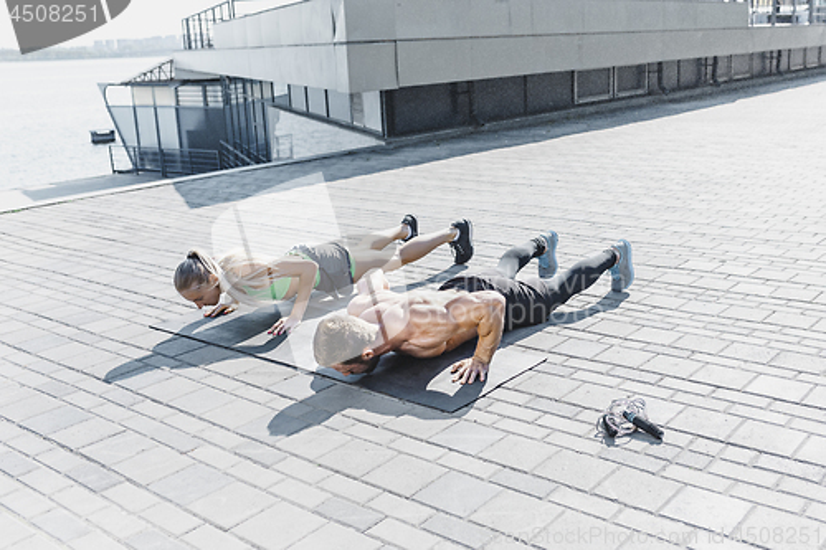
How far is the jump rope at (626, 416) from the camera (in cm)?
433.6
